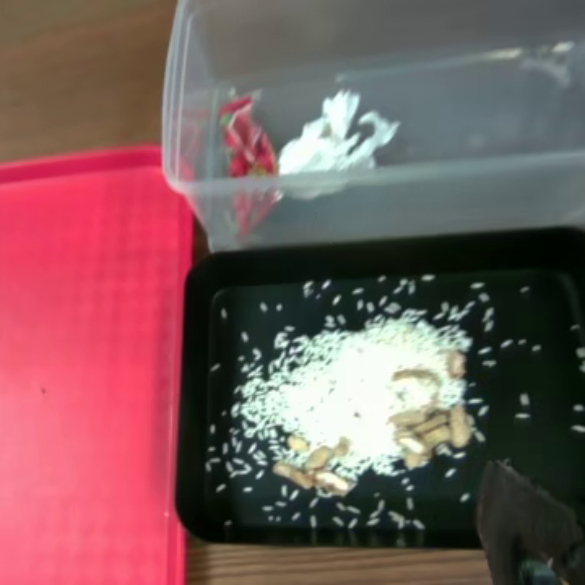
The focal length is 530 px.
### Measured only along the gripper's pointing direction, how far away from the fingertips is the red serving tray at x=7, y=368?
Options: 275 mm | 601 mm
275 mm

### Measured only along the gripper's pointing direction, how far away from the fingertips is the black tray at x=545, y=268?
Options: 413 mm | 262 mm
262 mm

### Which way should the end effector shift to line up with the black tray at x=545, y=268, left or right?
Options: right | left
right

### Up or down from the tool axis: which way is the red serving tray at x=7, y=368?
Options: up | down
down

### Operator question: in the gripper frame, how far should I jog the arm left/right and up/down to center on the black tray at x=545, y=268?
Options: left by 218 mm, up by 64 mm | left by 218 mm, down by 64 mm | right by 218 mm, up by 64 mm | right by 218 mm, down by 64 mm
right by 218 mm, down by 64 mm

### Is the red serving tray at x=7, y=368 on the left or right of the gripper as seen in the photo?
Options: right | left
left

